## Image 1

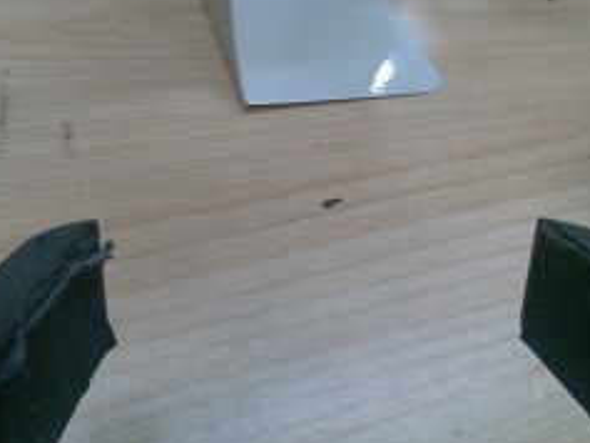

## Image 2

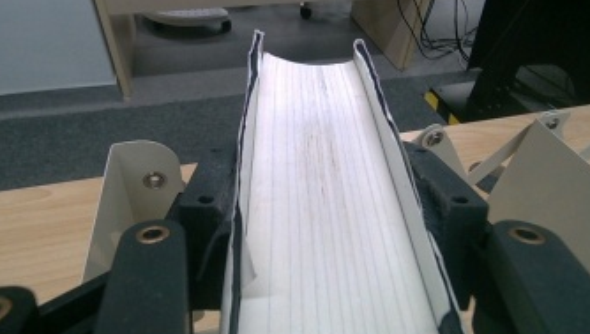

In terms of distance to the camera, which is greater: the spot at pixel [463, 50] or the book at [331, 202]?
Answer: the spot at pixel [463, 50]
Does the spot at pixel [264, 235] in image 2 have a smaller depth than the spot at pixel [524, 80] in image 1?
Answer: yep
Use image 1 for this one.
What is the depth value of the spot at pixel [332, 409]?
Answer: 13.8 cm
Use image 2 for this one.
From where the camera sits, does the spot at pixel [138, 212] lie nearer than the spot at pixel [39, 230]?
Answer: yep
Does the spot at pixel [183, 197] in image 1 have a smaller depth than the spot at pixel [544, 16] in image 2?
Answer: yep
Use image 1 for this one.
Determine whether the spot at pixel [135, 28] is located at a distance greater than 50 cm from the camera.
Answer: nope
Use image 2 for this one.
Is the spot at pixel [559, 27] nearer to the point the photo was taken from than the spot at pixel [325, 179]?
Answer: nope
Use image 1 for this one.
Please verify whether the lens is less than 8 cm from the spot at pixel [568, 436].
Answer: nope
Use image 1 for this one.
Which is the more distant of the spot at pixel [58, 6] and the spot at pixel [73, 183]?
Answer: the spot at pixel [58, 6]
